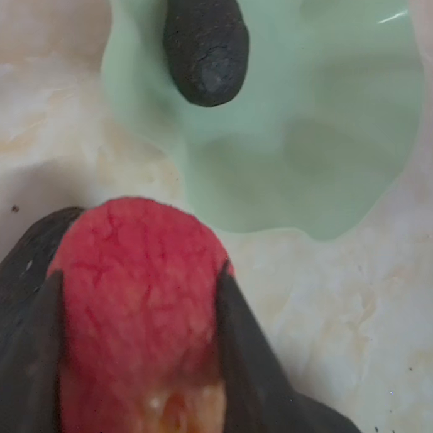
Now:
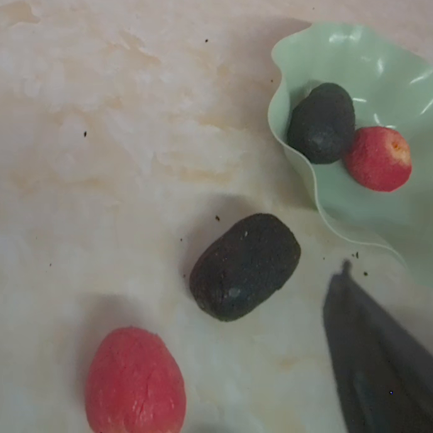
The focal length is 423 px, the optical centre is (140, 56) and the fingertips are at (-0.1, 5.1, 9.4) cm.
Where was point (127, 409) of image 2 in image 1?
out of view
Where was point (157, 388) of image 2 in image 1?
out of view
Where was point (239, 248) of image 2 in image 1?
[13, 296]
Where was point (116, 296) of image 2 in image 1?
out of view
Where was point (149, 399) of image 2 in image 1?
out of view
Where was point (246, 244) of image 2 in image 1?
[20, 292]
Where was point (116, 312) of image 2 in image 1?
out of view
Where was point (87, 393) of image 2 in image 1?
out of view
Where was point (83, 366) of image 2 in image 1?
out of view
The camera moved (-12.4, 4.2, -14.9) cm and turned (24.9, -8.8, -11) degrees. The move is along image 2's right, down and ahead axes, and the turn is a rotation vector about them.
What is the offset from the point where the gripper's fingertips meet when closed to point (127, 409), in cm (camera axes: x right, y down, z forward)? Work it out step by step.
Same point in image 1: out of view, so can't triangulate
Estimated depth ~ 22.1 cm
Right of the camera ~ -0.6 cm
Down from the camera ~ 17.2 cm
From the fingertips = (right, down, depth) - fingertips = (-0.6, 17.2, 22.1) - (-0.1, 5.1, 9.4) = (-0.5, 12.1, 12.7) cm
Is that point where the fingertips would close? no
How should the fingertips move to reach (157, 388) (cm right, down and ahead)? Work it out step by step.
Same point in image 1: out of view, so can't triangulate
Estimated depth ~ 22.8 cm
Right of the camera ~ 1.0 cm
Down from the camera ~ 16.7 cm
From the fingertips = (right, down, depth) - fingertips = (1.0, 16.7, 22.8) - (-0.1, 5.1, 9.4) = (1.1, 11.6, 13.4) cm
Is that point where the fingertips would close? no
